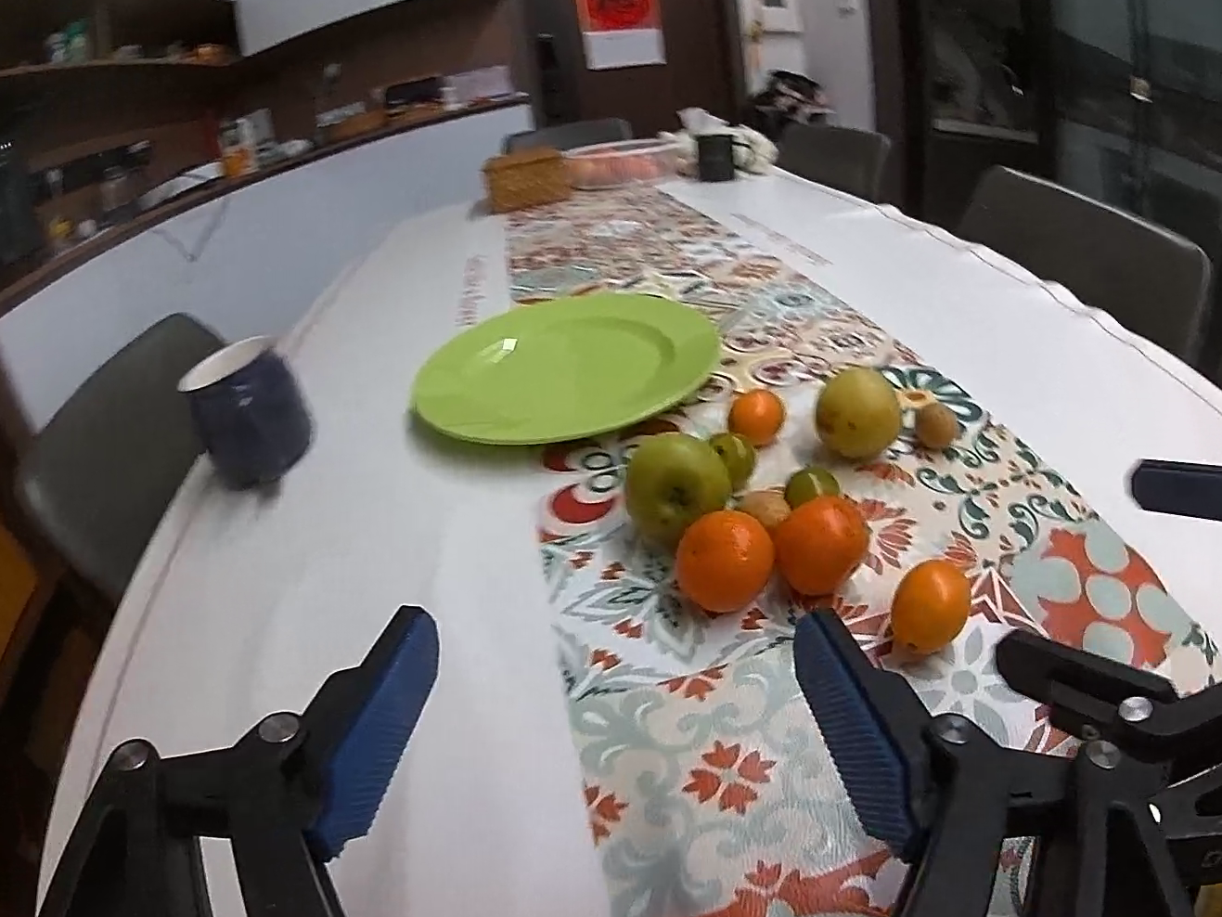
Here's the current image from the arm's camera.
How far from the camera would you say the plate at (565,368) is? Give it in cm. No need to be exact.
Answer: approximately 41cm
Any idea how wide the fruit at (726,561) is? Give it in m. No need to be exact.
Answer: approximately 0.04m
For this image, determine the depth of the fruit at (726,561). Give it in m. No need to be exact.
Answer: approximately 0.21m
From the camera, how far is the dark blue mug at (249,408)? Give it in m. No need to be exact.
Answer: approximately 0.31m
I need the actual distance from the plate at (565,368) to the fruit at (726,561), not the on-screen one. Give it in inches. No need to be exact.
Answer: approximately 9in
